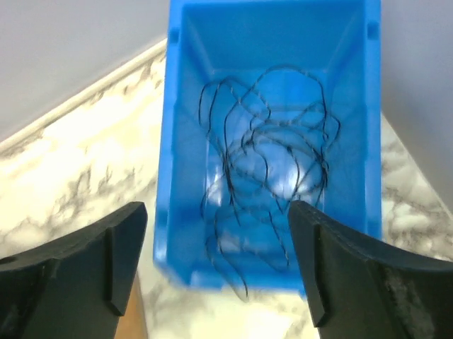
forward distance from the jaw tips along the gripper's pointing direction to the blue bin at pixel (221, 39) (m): 0.167
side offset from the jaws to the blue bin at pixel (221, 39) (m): 0.001 right
